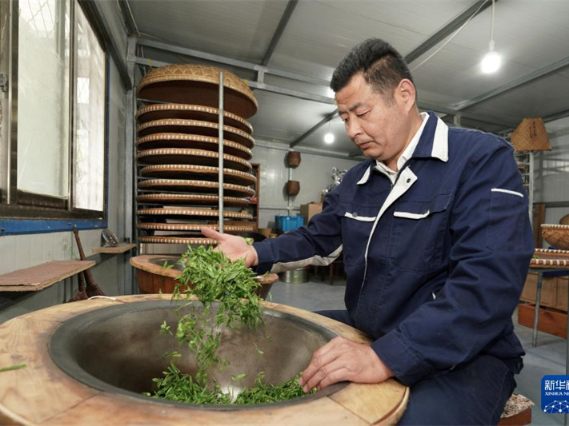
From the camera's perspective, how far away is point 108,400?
61cm

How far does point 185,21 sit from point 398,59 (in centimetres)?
360

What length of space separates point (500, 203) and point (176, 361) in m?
1.31

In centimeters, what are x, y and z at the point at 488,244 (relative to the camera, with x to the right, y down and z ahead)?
(61, 10, 98)

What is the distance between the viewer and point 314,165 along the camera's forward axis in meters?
10.2

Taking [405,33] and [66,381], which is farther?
[405,33]

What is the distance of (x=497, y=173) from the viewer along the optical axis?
3.63ft

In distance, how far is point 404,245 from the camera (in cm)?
123

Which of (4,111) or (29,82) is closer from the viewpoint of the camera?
(4,111)

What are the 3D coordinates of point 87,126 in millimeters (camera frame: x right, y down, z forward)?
(-1659, -728, 2645)

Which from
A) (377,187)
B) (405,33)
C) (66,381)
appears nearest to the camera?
(66,381)

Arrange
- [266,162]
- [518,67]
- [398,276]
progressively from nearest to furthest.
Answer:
[398,276], [518,67], [266,162]

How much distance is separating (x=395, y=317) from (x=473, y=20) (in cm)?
418

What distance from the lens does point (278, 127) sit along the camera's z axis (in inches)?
324

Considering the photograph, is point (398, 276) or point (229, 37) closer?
point (398, 276)

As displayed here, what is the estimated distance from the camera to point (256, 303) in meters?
1.14

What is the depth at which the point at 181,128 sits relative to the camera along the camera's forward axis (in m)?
2.66

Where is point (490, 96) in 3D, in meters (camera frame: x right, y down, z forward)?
(3.70, -2.11, 5.96)

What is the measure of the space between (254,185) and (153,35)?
4.95 metres

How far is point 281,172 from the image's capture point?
9.72 meters

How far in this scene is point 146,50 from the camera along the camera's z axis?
4.56 meters

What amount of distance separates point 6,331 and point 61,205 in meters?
1.44

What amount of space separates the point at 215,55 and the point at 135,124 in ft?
4.77
